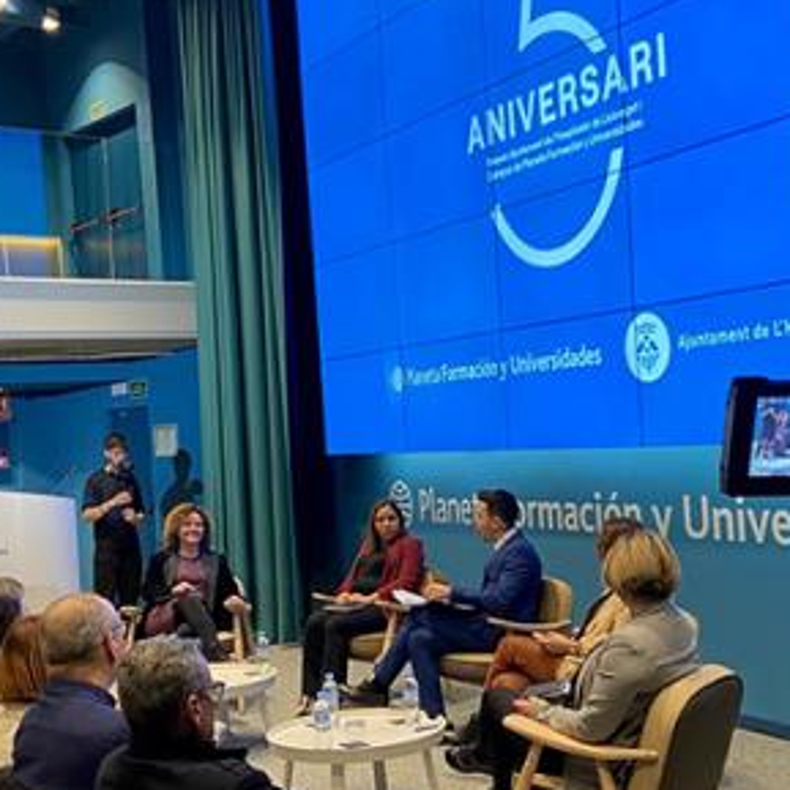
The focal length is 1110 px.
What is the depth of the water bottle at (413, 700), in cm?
483.4
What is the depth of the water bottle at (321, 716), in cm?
388.7
